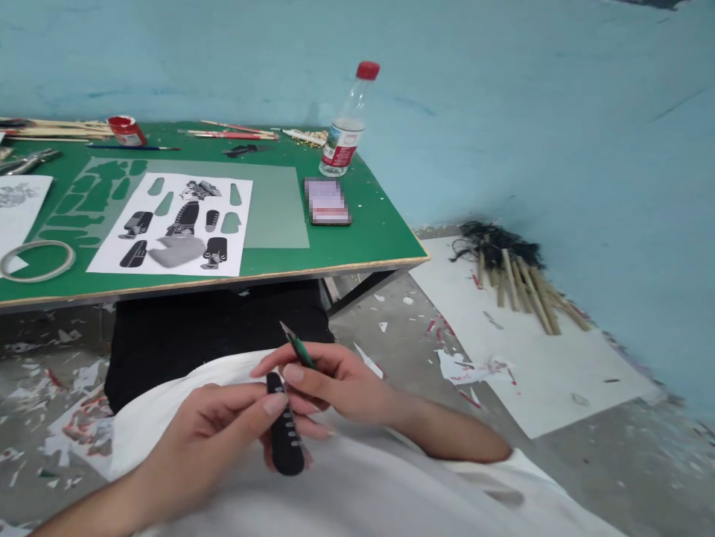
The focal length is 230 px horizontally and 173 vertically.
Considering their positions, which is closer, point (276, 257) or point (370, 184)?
point (276, 257)

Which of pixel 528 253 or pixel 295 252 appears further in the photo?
pixel 528 253

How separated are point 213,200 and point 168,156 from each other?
19.8 cm

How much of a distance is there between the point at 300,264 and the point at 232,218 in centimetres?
16.8

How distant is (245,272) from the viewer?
327 millimetres

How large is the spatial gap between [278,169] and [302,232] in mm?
236

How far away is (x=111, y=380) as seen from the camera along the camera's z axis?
0.30 meters

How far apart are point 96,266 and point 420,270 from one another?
1.36 metres

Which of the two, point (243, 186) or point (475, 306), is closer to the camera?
point (243, 186)

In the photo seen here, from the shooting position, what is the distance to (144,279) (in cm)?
26.8

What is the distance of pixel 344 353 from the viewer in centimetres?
21.2

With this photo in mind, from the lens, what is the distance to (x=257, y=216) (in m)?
0.40

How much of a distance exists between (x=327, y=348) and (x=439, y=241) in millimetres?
1542

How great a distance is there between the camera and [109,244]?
0.887 ft

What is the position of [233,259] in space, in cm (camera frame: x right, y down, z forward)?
(-19.0, -1.9, 32.9)

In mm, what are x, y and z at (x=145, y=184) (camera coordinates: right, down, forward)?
(-390, -211, 350)

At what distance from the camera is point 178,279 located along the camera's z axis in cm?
28.5

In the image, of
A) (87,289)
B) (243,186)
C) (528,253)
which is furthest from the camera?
(528,253)

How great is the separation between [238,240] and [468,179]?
137.7 cm

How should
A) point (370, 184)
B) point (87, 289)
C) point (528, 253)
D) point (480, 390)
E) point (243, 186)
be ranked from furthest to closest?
point (528, 253), point (480, 390), point (370, 184), point (243, 186), point (87, 289)

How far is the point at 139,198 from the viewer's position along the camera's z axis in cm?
33.1

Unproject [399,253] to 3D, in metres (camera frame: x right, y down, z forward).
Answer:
(0.069, -0.035, 0.449)

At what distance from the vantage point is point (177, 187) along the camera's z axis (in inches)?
14.61
